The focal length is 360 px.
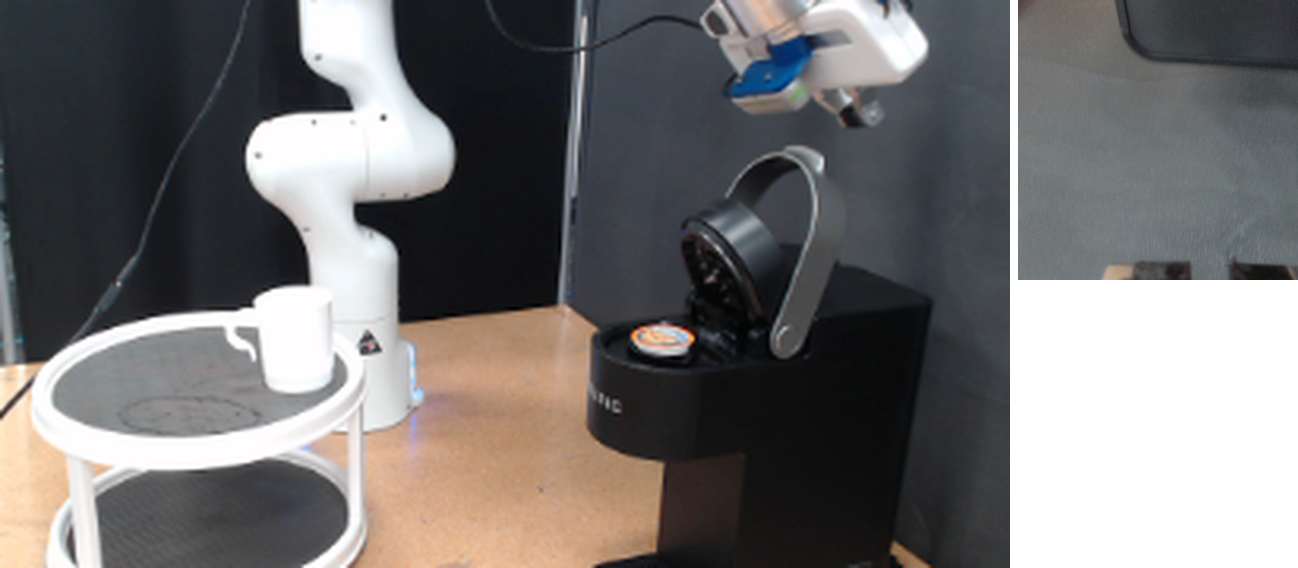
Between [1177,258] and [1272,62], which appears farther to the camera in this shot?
[1177,258]

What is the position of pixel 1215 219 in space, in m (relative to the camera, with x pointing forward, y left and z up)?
(0.232, -0.038, -0.052)

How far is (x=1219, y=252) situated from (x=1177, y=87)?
0.564 ft

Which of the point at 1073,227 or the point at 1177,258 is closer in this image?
the point at 1177,258

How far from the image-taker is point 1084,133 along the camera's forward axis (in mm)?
311

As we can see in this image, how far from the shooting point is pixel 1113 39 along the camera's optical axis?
1.343ft

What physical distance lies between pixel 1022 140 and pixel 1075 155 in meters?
0.051

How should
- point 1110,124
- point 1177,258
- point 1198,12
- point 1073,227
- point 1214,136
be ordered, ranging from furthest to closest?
point 1110,124, point 1214,136, point 1073,227, point 1177,258, point 1198,12

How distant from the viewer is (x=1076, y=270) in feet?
0.746

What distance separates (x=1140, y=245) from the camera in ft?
0.755

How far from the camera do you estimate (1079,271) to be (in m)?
0.226

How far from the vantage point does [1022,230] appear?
0.823ft

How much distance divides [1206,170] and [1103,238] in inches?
3.39

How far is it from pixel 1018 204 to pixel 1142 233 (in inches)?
3.80

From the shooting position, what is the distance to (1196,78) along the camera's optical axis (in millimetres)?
345

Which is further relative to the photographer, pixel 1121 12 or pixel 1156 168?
pixel 1156 168

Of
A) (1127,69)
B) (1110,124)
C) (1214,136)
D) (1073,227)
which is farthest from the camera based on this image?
(1127,69)

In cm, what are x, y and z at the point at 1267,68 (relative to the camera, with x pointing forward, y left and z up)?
(19.0, -5.8, 3.8)

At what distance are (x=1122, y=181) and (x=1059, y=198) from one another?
0.047 meters

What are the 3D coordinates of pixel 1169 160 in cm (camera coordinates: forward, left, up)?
(27.6, -0.9, -1.6)

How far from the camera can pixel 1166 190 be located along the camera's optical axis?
10.07 inches

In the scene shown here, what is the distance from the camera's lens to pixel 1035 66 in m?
0.379

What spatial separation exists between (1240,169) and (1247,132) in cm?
3.9
